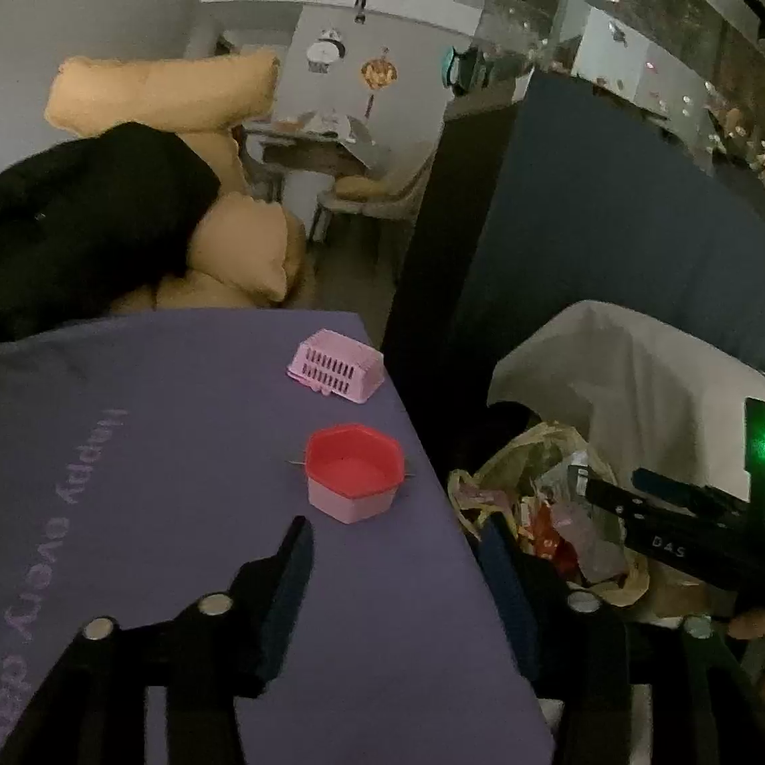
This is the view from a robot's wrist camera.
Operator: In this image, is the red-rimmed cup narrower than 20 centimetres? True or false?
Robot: True.
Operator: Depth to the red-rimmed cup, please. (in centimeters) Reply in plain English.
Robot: Roughly 27.1 centimetres.
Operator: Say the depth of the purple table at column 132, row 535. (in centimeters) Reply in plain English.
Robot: 21.5 centimetres from the camera.
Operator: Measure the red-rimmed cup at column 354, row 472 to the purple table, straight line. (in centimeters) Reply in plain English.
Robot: approx 15.5 centimetres
